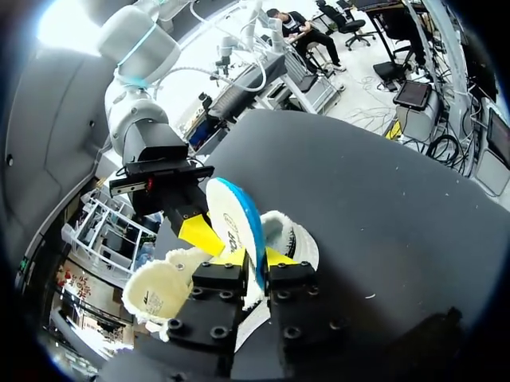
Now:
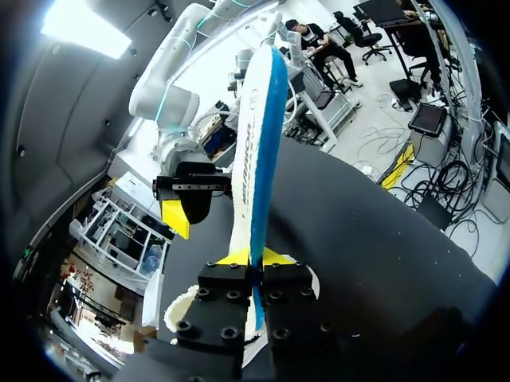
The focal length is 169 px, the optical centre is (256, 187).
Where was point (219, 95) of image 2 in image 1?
[202, 87]
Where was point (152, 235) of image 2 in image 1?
[143, 233]
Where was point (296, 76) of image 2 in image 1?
[277, 60]
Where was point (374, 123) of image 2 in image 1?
[360, 104]
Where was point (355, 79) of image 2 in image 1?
[338, 64]
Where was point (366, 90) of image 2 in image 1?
[349, 74]
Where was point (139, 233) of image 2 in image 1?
[130, 232]
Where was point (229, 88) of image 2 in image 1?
[211, 78]
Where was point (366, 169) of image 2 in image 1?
hidden
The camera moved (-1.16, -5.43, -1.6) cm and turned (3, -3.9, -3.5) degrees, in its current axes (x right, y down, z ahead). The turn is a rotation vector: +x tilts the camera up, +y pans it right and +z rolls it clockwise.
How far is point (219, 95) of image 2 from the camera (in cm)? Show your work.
Match in image 1: (202, 87)
Lens distortion: too large to triangulate
Depth by eye: about 383.6 cm
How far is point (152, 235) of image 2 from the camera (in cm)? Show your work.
Match in image 1: (143, 233)
Lens distortion: too large to triangulate
Depth by eye: about 299.9 cm
